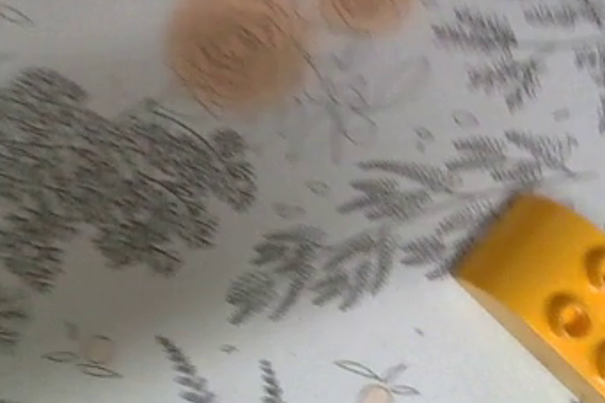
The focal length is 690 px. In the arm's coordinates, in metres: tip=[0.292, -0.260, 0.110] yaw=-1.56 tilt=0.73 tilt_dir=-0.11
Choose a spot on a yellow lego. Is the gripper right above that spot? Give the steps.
Yellow lego: at (575, 293)
Spot straight below the gripper: (235, 342)
Error right in the picture ≈ 0.084 m
Error up in the picture ≈ 0.011 m
Picture right, in the arm's axes = (cos(yaw), sin(yaw)) = (cos(-1.56), sin(-1.56)) = (0.011, -1.000)
Picture up, in the arm's axes = (-sin(yaw), cos(yaw)) = (1.000, 0.011)
Move = error right × picture right + error up × picture up = 0.084 × (0.011, -1.000) + 0.011 × (1.000, 0.011) = (0.012, -0.084) m
New position = tip + move = (0.292, -0.260) + (0.012, -0.084) = (0.304, -0.344) m
Length of the move = √(0.012² + (-0.084)²) = 0.085 m
Lined up (within 0.02 m)? 0.085 ≥ 0.02, so no
